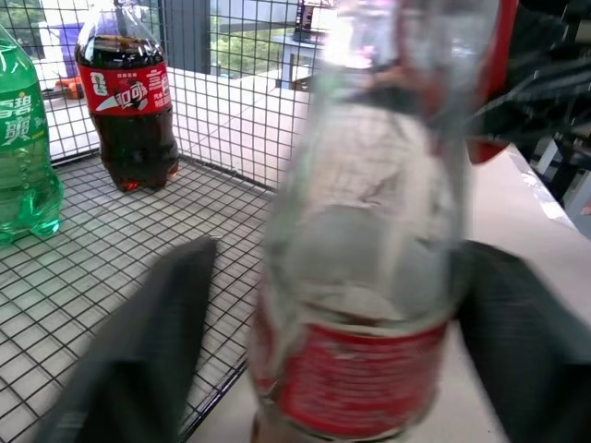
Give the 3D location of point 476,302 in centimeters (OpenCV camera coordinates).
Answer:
(4.0, 1.8, 8.0)

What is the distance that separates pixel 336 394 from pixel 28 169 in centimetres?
22.3

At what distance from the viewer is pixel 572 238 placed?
0.31m

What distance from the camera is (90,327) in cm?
18.8

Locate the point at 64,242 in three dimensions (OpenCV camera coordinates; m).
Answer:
(-0.154, 0.013, 0.241)

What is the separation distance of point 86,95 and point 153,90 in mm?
46

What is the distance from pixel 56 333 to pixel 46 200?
0.311 ft

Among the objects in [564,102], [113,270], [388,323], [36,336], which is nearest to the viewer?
[388,323]

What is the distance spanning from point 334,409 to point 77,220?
0.822 ft

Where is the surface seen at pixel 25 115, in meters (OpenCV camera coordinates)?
(-0.150, -0.059, 0.201)

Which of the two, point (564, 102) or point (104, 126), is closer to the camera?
point (564, 102)

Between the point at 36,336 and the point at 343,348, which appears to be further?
the point at 36,336

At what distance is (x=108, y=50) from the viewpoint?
0.790 ft

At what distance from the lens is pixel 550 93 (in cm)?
10.8

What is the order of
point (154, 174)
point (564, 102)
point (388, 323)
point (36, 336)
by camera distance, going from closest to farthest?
point (388, 323) < point (564, 102) < point (36, 336) < point (154, 174)

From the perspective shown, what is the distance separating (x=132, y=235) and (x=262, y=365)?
200mm

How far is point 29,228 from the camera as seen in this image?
0.23m

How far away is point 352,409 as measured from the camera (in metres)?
0.08

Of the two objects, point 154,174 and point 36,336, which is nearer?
point 36,336

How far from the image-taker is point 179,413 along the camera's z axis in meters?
0.08

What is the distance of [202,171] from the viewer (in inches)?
13.64

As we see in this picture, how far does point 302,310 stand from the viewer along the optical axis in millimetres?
78
